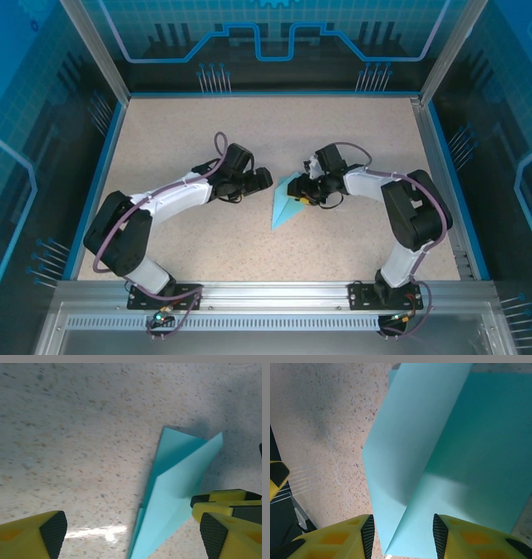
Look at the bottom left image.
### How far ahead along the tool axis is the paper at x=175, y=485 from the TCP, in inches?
Roughly 3 inches.

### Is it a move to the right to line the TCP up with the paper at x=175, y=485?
Yes

